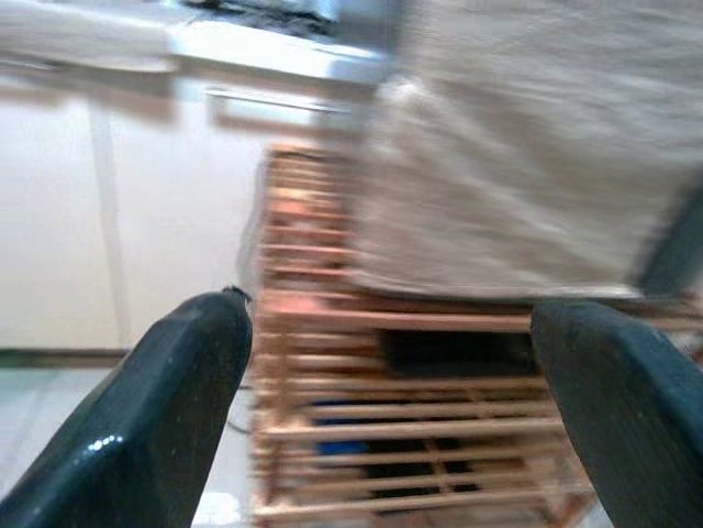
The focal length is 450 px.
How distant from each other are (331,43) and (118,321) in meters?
0.772

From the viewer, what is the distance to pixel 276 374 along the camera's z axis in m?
0.542

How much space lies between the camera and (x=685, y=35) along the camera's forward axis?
0.373m

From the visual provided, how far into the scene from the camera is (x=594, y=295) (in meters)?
0.552

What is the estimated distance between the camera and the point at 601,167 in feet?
1.421

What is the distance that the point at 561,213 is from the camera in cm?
45.8

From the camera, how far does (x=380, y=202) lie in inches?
15.98

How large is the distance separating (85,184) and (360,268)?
669mm

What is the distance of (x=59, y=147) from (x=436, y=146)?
736mm

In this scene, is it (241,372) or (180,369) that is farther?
(241,372)

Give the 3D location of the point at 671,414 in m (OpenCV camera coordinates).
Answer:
(0.042, 0.020, 0.059)

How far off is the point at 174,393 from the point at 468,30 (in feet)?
1.147

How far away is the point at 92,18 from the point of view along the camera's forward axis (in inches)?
26.64

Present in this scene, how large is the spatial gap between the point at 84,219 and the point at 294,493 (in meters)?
0.667

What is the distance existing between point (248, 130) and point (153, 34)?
211 mm

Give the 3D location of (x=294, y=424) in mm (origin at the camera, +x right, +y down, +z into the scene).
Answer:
(-86, 225, 623)

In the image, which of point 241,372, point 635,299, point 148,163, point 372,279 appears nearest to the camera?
point 241,372

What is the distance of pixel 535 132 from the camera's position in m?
0.393

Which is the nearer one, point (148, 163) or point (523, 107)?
point (523, 107)

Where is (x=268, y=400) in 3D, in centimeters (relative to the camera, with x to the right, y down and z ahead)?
(-11.5, 18.0, 58.1)

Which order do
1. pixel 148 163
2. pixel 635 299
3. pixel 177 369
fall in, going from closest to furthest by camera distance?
pixel 177 369
pixel 635 299
pixel 148 163

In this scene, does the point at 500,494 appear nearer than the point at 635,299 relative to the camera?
No

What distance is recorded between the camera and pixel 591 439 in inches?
3.13
